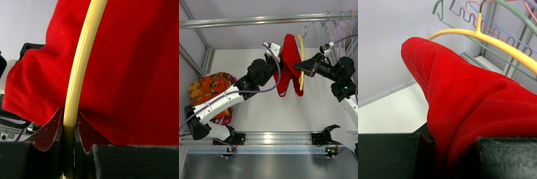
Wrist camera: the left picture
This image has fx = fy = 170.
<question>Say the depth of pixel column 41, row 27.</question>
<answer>approx. 28.4 inches</answer>
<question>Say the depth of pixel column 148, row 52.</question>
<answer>approx. 4.9 inches</answer>
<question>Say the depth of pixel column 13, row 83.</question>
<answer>approx. 6.8 inches</answer>
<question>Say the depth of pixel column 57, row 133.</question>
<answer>approx. 3.4 inches</answer>
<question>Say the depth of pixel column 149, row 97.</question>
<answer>approx. 5.1 inches</answer>
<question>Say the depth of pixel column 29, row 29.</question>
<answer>approx. 28.2 inches</answer>
